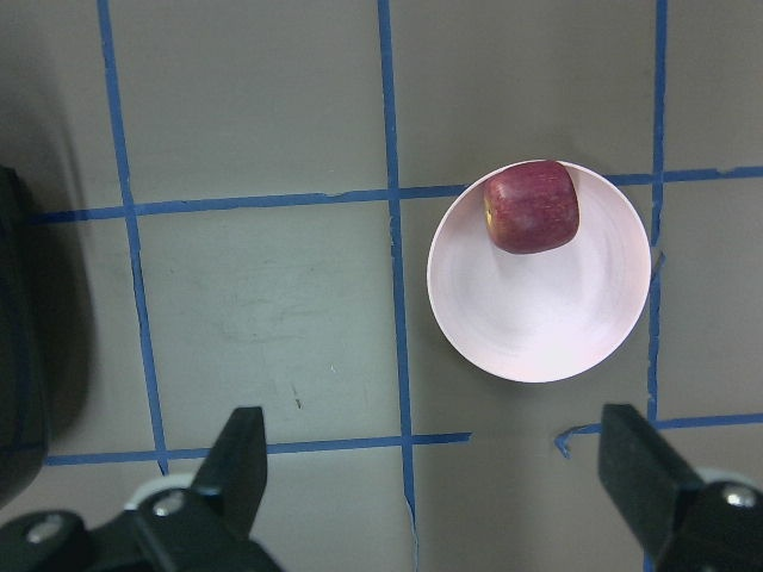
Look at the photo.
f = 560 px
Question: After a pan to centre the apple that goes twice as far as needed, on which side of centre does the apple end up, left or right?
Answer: left

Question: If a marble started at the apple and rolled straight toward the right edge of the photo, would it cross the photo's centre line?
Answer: no

